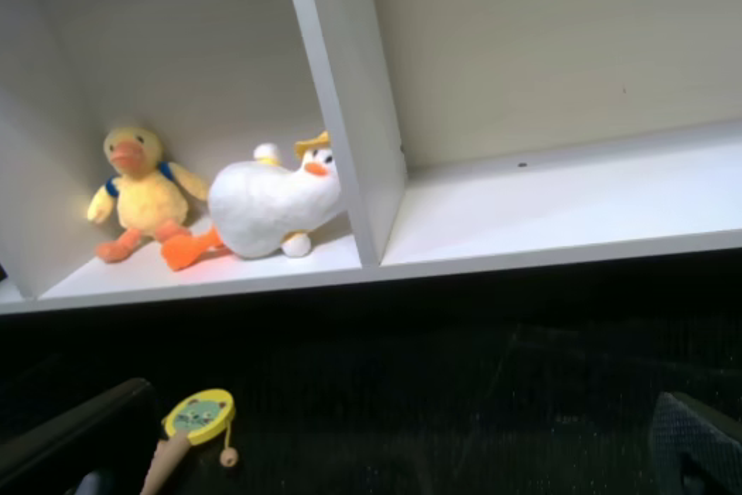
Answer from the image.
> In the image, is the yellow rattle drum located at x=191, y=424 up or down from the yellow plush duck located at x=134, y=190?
Down.
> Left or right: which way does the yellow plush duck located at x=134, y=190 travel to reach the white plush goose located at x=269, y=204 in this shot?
Right.
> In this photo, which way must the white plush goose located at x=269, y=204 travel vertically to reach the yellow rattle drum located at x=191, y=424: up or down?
Down.
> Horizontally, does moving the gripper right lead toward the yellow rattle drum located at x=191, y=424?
Nope.
